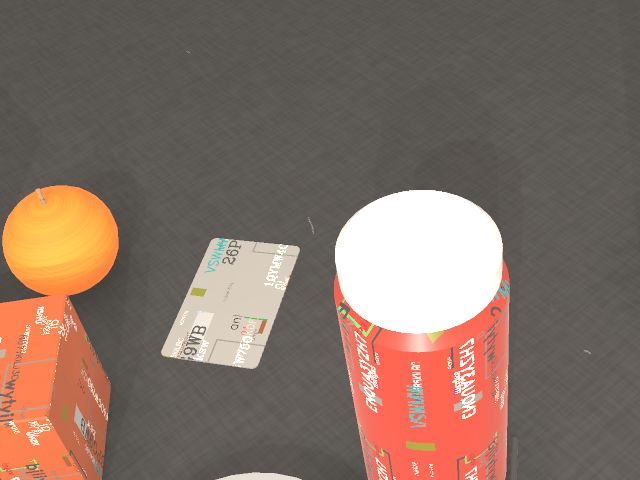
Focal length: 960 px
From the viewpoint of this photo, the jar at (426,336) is 12.7 in away.
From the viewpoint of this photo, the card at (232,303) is 20.6 in away.
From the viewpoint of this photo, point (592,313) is 19.2 in away.
